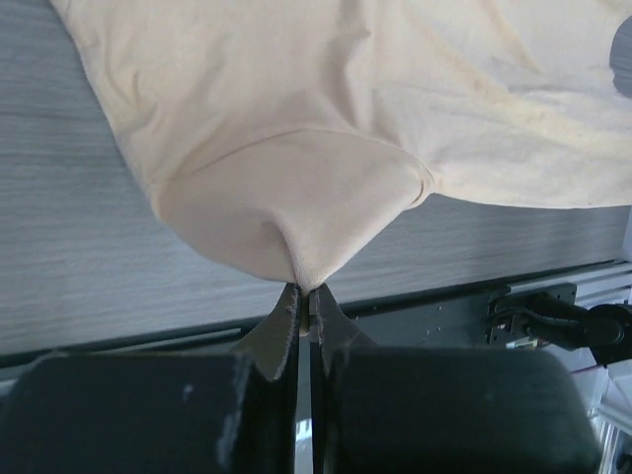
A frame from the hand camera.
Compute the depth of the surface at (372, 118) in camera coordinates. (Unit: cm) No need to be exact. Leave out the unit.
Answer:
35
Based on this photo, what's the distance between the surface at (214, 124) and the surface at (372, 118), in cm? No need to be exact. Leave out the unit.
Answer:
14
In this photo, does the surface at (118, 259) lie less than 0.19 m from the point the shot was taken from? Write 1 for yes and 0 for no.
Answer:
0
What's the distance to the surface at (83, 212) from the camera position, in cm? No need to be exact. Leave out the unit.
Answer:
27
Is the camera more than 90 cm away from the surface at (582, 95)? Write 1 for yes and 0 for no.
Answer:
0
